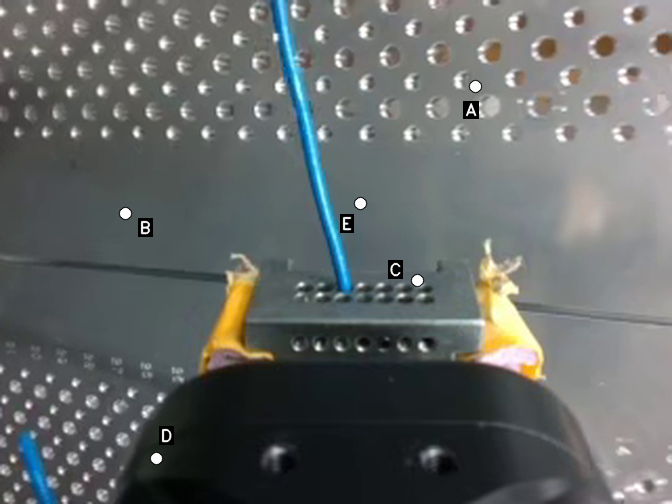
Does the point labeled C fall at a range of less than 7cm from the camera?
nope
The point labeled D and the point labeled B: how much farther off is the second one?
25.3cm
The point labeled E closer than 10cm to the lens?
nope
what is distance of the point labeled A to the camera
24.4cm
